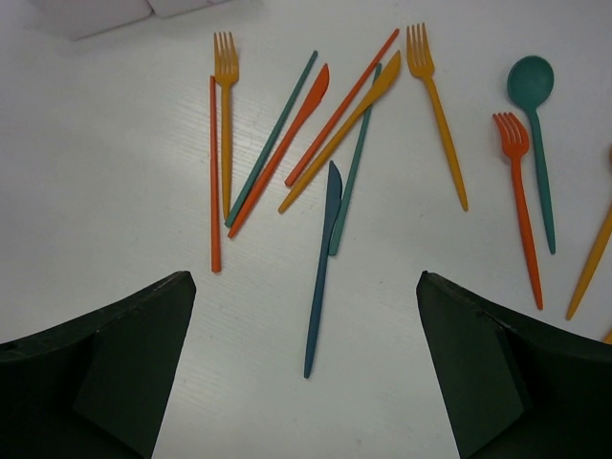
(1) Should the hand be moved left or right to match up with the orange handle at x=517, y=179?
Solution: right
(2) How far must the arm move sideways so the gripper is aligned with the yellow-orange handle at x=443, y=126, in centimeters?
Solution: 12.5cm to the right
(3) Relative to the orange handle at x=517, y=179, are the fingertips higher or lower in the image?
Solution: lower
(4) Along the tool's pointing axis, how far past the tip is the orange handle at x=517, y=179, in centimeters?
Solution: approx. 16.5cm
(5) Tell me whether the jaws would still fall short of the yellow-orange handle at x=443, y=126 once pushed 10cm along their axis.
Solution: yes
